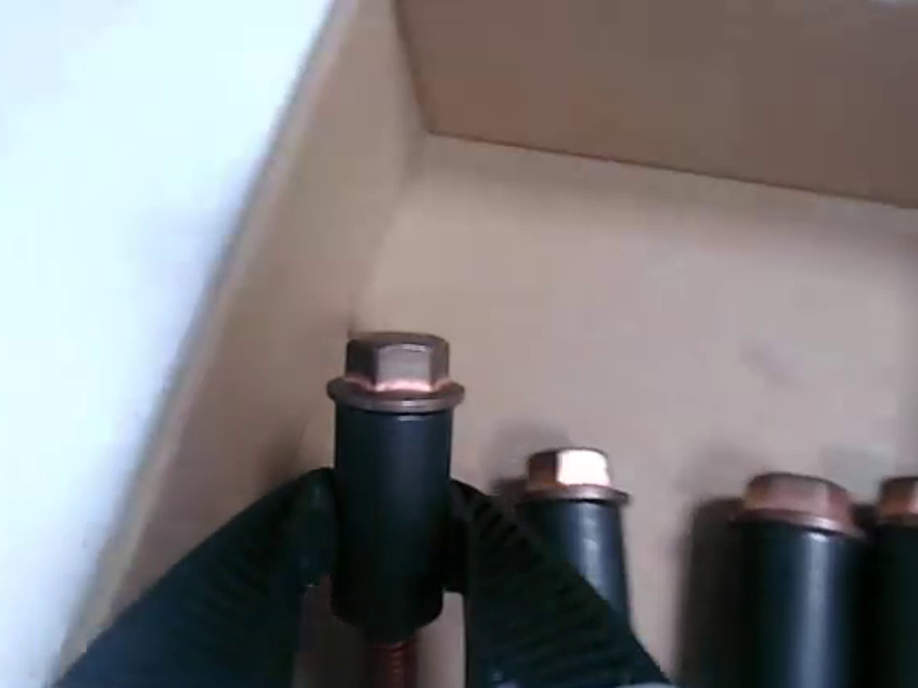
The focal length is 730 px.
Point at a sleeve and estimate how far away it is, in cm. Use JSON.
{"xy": [387, 491], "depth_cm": 11.9}
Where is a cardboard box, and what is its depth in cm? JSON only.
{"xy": [661, 98], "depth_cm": 14.9}
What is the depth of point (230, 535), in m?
0.11
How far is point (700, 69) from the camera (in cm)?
14.0
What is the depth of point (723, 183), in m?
0.17
